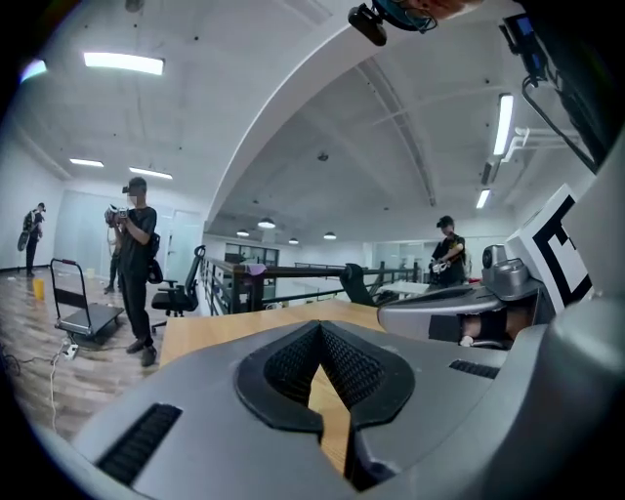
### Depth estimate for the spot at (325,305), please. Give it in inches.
42.1

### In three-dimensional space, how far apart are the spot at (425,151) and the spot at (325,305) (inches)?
136.2

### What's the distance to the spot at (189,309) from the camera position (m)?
1.373

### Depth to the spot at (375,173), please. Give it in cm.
331.9

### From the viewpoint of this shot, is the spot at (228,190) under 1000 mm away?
No.

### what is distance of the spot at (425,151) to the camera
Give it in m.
2.283

